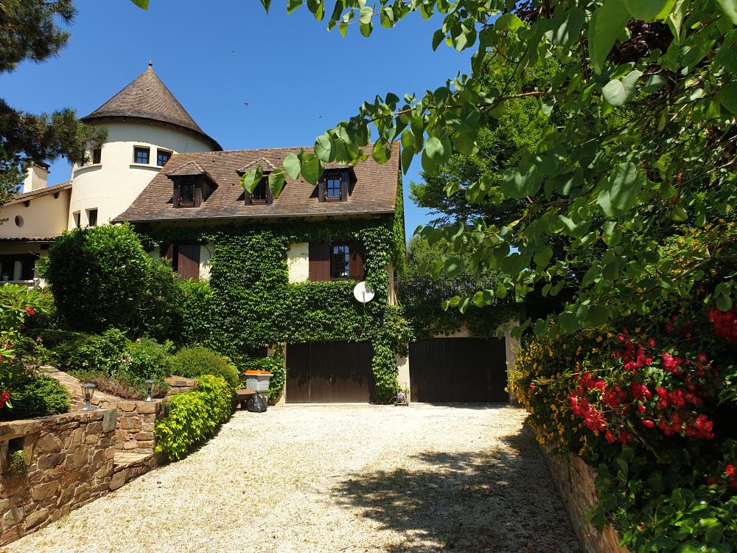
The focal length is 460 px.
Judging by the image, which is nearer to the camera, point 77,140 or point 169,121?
point 77,140

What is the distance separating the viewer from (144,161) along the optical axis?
65.9 ft

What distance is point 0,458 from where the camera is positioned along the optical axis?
184 inches

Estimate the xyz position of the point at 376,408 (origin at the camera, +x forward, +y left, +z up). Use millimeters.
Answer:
(13773, -234, -4000)

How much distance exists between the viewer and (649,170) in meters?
2.54

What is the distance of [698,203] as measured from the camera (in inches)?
131

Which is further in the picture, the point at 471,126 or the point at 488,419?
the point at 488,419

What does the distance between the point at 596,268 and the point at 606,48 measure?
1.57 meters

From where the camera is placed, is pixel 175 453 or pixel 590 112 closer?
pixel 590 112

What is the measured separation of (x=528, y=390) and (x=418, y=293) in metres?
10.7

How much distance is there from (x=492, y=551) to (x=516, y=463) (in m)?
3.09

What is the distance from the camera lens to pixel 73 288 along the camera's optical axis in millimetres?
11680

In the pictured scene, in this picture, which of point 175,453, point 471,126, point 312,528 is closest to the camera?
point 471,126

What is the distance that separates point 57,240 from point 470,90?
44.0 ft

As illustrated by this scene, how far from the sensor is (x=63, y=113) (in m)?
10.9

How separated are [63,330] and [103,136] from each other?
16.6ft

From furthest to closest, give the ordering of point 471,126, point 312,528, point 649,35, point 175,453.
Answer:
point 175,453, point 312,528, point 649,35, point 471,126

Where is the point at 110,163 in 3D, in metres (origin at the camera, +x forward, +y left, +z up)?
(19.58, 11.10, 4.86)

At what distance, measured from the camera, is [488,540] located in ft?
15.2

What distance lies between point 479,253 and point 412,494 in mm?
4744

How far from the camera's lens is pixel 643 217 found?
3016 mm

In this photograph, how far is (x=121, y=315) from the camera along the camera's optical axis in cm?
1212

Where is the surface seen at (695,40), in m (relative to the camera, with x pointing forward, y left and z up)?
(1.66, -1.19, 0.86)
